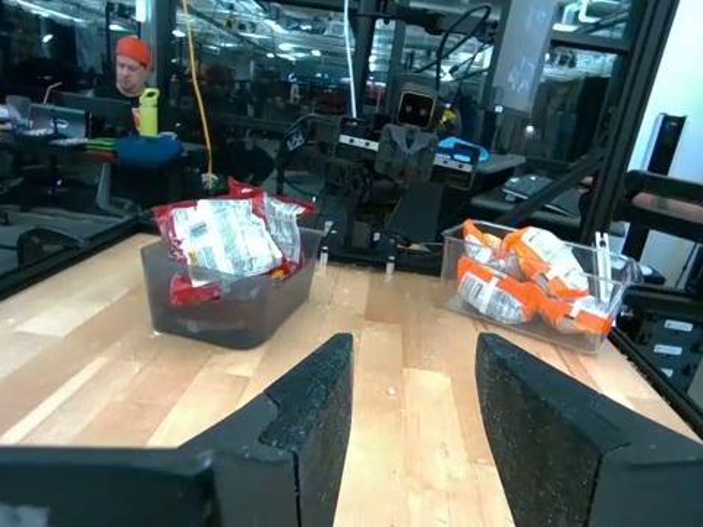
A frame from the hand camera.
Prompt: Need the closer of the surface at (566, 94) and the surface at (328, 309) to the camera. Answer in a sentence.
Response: The closer one is the surface at (328, 309).

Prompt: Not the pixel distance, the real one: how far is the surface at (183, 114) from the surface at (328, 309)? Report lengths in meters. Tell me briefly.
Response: About 2.819 meters.

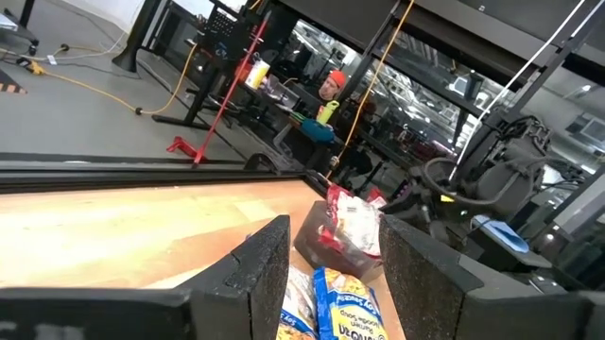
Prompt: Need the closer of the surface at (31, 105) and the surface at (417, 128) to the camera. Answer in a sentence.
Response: The closer one is the surface at (31, 105).

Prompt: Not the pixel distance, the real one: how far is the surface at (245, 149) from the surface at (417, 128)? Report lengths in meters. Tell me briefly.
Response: About 1.899 meters.

